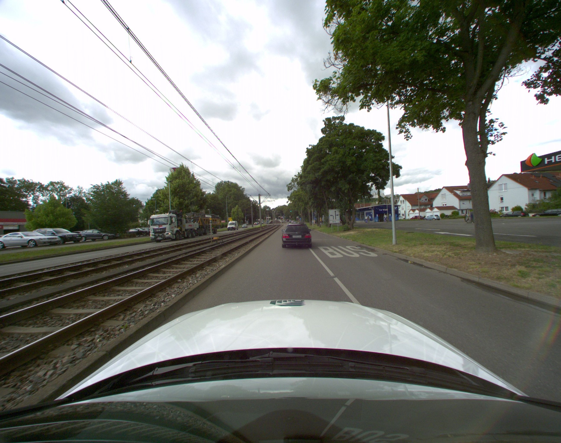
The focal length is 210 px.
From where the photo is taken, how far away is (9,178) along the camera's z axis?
62.4 m

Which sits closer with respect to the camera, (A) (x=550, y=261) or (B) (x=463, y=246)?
(A) (x=550, y=261)

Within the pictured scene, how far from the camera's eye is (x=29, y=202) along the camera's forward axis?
6310 cm

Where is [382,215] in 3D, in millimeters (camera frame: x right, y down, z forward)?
(25500, -1136, 54699)

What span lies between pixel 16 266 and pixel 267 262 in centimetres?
1294

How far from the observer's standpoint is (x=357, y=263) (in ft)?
24.6

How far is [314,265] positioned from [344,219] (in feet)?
55.4

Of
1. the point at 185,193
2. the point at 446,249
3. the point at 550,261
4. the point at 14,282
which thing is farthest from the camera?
the point at 185,193

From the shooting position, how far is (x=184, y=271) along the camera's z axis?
22.8ft

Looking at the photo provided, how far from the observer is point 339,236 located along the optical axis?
19.3 metres

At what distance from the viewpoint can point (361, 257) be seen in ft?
28.6

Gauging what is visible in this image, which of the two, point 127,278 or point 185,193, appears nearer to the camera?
point 127,278

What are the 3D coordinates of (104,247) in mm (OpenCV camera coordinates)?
(-15680, 2342, 18315)

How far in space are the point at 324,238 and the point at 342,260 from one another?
34.5 ft

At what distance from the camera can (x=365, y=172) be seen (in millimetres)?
20126

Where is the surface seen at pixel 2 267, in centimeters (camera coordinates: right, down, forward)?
(-1386, 230, 1033)

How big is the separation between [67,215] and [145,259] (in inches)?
1536

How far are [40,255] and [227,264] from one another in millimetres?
15848

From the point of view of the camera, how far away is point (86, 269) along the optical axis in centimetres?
800

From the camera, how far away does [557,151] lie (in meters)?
16.5

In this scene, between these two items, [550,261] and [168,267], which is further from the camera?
[168,267]

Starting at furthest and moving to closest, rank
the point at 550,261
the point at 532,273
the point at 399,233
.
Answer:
the point at 399,233
the point at 550,261
the point at 532,273

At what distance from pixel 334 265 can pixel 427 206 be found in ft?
293
